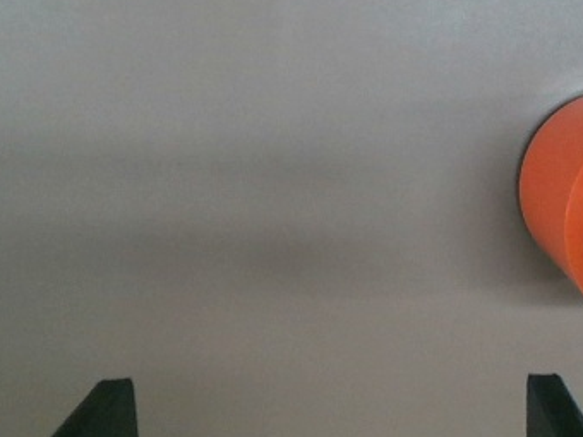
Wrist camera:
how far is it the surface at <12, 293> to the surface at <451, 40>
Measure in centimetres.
51.0 cm

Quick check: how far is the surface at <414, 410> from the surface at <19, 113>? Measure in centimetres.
49.4 cm

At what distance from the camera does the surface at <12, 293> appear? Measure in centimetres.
72.7 cm

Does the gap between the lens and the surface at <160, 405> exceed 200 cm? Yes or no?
no

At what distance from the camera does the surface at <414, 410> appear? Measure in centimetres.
69.5 cm

